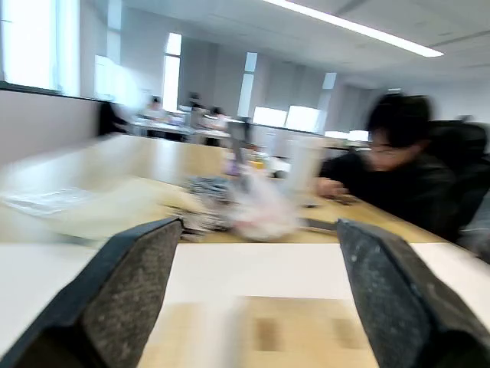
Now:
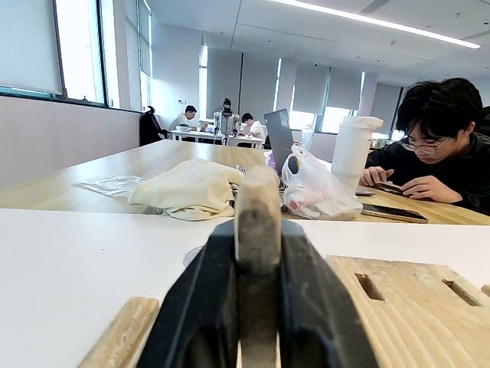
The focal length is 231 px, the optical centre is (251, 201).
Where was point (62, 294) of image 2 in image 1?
out of view
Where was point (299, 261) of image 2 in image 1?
on the gripper
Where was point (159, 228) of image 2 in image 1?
hidden
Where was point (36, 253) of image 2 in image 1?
out of view
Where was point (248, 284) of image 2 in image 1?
moved
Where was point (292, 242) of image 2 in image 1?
on the gripper
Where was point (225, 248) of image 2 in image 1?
on the gripper
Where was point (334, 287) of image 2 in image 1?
on the gripper
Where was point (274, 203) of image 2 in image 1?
moved
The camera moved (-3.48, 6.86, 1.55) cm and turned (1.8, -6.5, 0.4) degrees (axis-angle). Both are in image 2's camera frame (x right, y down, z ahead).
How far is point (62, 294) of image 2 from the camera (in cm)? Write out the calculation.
In image 1: out of view, so can't triangulate
Estimated depth ≈ 16.6 cm
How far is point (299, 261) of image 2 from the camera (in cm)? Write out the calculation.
In image 1: it moves with the camera, so can't triangulate
Estimated depth ≈ 6.4 cm
